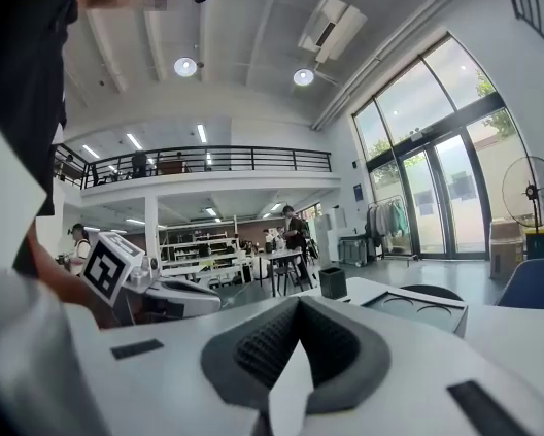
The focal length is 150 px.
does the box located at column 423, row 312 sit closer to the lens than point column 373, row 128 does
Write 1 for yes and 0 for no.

1

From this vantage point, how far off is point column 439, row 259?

201 cm

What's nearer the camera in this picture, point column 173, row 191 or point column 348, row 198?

Point column 173, row 191

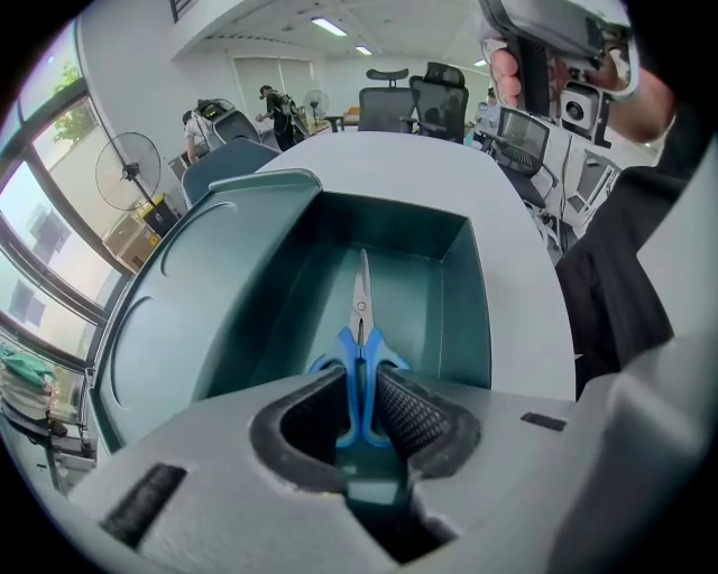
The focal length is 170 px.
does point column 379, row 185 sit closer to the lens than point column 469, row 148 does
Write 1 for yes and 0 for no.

1

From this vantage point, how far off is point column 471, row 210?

23 cm

